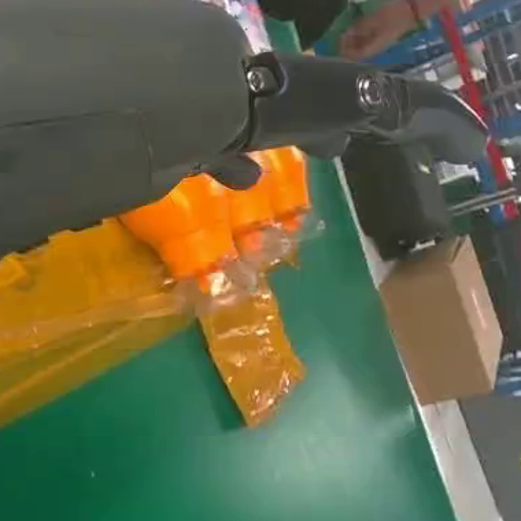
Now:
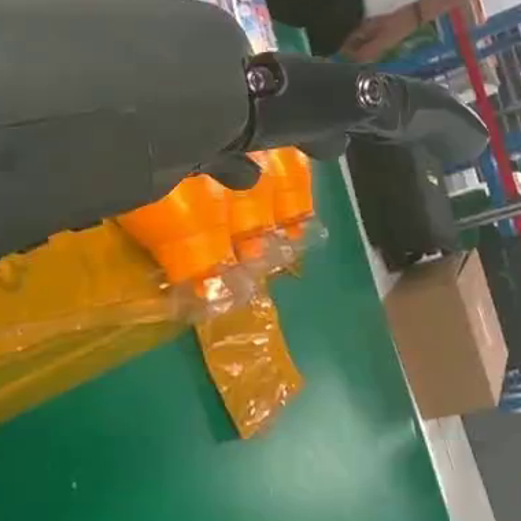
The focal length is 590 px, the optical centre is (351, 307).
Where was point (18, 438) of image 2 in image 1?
[38, 430]
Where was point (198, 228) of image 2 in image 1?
[199, 225]
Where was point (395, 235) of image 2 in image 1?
[389, 224]
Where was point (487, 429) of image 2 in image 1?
[484, 413]
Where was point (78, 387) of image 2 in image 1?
[92, 381]
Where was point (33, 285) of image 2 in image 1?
[46, 284]
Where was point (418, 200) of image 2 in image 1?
[412, 192]
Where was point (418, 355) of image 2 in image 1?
[415, 342]
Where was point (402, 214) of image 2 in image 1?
[395, 204]
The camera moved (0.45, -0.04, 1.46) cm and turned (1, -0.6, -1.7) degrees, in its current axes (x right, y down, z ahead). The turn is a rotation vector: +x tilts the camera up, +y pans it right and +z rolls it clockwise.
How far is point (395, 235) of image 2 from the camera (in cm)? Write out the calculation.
Match in image 1: (389, 224)
Lens distortion: small
Corrected for the turn = (389, 224) rotated by (-1, 0.6, 1.7) degrees = (397, 236)
Shift in x = 397 - 395 = 2 px, too small to triangulate
Estimated depth ~ 90.1 cm
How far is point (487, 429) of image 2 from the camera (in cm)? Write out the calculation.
Match in image 1: (484, 413)
Lens distortion: small
Corrected for the turn = (484, 413) rotated by (-1, 0.6, 1.7) degrees = (488, 428)
Shift in x = 488 - 487 = 1 px, too small to triangulate
Estimated depth ~ 105.8 cm
